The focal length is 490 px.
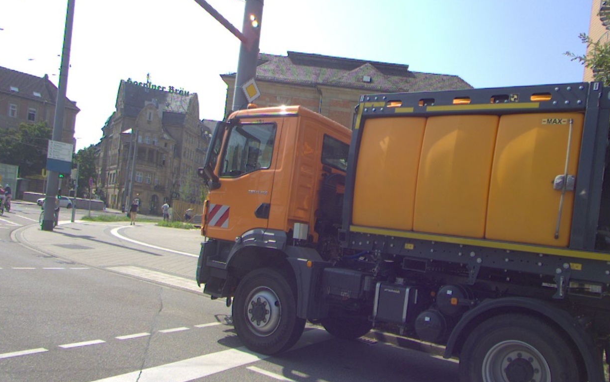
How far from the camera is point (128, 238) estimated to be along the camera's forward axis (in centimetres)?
2164

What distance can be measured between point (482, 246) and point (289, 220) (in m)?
2.37

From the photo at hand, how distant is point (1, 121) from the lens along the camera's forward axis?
81108mm

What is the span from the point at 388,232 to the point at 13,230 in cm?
2038

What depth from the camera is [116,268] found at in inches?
509

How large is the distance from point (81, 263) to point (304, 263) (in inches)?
391

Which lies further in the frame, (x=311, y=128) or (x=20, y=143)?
(x=20, y=143)

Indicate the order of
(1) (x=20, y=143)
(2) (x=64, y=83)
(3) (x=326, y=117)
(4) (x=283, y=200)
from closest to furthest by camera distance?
(4) (x=283, y=200), (3) (x=326, y=117), (2) (x=64, y=83), (1) (x=20, y=143)

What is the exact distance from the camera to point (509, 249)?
430 centimetres

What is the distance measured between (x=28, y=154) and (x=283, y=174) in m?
78.9

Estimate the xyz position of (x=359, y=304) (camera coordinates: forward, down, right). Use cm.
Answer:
(538, 122, 61)

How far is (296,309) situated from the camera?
5628 millimetres

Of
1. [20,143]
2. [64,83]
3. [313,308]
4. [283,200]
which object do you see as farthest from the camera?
[20,143]

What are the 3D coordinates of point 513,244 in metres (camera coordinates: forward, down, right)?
(4.29, 0.46, 1.89)

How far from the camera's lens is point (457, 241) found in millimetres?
4596

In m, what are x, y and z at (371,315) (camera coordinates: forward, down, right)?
(7.25, 1.80, 1.01)

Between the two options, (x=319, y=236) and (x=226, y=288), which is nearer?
(x=319, y=236)

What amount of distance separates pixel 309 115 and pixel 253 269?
2077 millimetres

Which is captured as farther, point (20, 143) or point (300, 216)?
point (20, 143)

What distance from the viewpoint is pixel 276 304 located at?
5.84 m

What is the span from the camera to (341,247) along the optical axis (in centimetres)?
666

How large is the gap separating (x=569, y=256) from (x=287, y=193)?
126 inches

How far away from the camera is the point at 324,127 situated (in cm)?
643
